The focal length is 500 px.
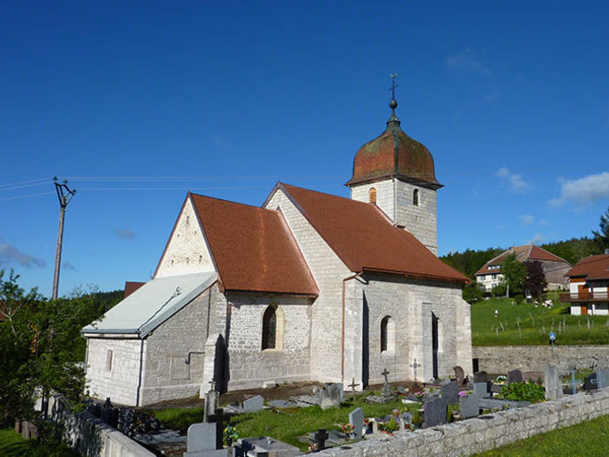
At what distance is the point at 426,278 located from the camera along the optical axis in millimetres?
22923

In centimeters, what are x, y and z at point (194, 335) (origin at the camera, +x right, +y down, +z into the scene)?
(-378, 369, 1718)

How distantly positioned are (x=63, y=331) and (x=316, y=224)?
13.3 m

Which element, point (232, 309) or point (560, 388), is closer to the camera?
point (560, 388)

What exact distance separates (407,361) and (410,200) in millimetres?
9490

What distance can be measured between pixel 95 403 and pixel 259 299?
760 centimetres

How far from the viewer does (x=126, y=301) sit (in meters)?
20.0

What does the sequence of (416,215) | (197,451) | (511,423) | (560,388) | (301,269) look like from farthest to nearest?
(416,215) → (301,269) → (560,388) → (511,423) → (197,451)

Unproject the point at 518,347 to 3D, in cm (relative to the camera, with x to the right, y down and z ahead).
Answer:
(1224, 682, 2866)

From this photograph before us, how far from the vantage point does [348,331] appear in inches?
752

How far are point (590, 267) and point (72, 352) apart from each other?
44946 mm

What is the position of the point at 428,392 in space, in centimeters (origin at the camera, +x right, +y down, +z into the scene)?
(398, 530, 1614)

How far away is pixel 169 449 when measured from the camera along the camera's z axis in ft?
34.3

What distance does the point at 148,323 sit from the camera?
16281mm

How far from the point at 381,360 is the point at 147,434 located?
11.2m

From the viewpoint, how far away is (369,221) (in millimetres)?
25010

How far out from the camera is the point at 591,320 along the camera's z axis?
35343 mm

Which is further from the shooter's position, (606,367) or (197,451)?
(606,367)

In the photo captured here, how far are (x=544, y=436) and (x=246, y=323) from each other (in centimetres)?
1089

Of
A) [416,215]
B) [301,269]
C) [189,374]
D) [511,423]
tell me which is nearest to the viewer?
[511,423]

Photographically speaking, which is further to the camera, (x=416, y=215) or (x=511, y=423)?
(x=416, y=215)

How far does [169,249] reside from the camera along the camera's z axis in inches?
845

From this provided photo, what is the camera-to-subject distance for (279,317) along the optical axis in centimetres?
1979
